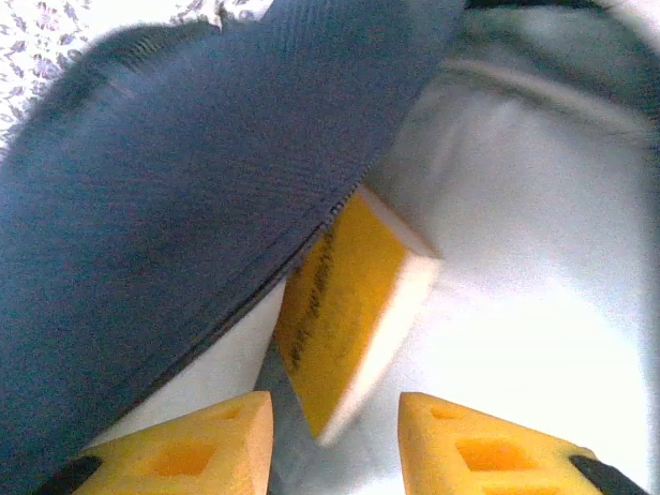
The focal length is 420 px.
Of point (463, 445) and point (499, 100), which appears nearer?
point (463, 445)

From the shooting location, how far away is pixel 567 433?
122 mm

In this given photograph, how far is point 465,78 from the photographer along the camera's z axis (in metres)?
0.17

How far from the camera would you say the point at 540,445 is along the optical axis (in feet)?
0.22

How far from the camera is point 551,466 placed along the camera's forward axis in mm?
60

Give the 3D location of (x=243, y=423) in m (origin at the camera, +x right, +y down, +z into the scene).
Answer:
(-0.015, 0.031, 0.074)

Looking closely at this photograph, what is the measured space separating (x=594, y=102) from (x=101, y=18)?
439 mm

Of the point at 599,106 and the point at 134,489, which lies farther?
the point at 599,106

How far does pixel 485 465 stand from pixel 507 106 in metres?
0.13

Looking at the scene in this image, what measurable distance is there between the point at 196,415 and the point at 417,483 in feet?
0.14

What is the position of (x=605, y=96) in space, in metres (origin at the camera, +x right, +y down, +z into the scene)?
(0.083, -0.045, 0.126)

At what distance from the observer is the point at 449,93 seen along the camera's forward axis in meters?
0.18

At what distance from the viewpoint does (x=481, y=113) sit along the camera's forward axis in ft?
0.54

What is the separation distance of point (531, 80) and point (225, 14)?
14.21 inches

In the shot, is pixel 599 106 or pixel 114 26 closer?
pixel 599 106

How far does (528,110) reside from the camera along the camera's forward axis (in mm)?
149

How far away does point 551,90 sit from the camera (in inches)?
5.56
